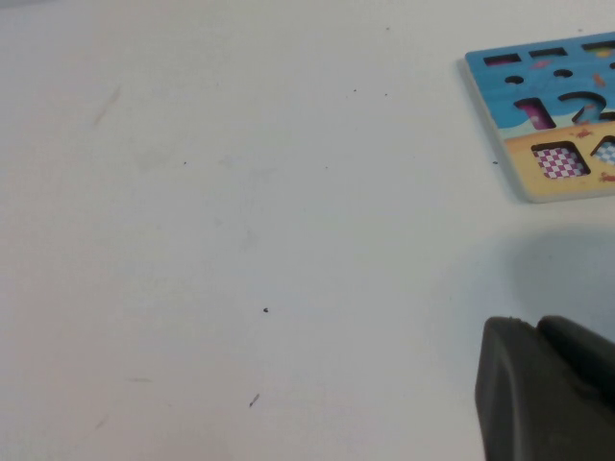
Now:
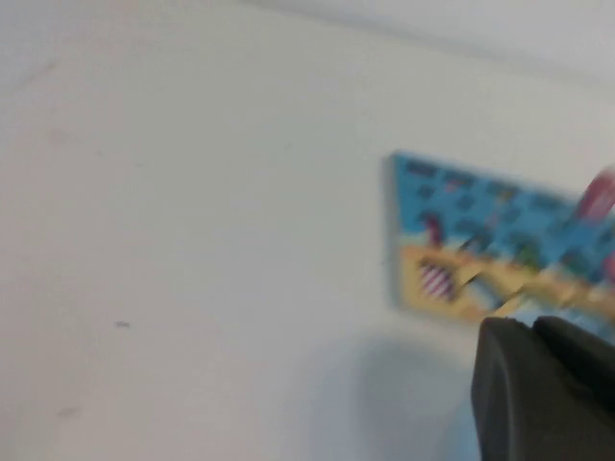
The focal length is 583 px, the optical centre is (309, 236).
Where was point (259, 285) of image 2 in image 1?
[373, 234]
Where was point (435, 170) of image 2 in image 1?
[516, 54]
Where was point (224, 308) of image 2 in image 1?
[347, 266]
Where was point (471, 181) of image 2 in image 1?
[560, 51]
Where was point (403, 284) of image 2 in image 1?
[519, 183]
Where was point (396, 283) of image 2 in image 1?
[511, 184]
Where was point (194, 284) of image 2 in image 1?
[312, 253]
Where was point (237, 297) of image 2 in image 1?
[356, 251]
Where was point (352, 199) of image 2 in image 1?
[438, 117]
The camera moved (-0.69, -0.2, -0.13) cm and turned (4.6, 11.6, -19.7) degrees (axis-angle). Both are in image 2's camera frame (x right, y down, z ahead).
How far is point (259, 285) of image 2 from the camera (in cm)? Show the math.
Match in image 1: (373, 234)
Lens distortion: small
Without the rotation = (373, 234) rotated by (-4.6, -11.6, 19.7) degrees = (246, 282)
Shift in x = 246 - 259 = -13 px
Pixels from centre = 246 - 309 = -63 px
Depth = (focal length * move right - pixels from centre * move ahead) / shift = (583 * (-0.69) - (-63) * (-0.13)) / (-13) = (-402.27 - 8.19) / (-13) = -410.46 / (-13) = 31.6 cm
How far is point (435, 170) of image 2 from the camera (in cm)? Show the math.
Match in image 1: (516, 54)
Lens distortion: small
Without the rotation = (516, 54) rotated by (-4.6, -11.6, 19.7) degrees = (427, 167)
Shift in x = 427 - 435 = -8 px, too small to triangulate
Estimated depth ~ 46.0 cm
